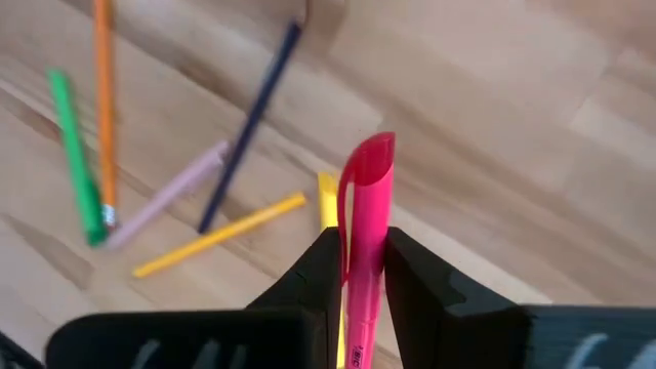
### Say how much deeper the spot at pixel (x=101, y=179) sits than the spot at pixel (x=347, y=328). Roughly is fine.
Around 14 cm deeper.

### Is the spot at pixel (x=383, y=17) more remote from the camera than the spot at pixel (x=142, y=99)?
No

### What is the distance between the camera and the spot at pixel (x=366, y=250)? Roughly is fine.
That's 10 cm.

### Order the spot at pixel (x=421, y=28) and the spot at pixel (x=187, y=65) by distance to the camera: which is closest?
The spot at pixel (x=421, y=28).

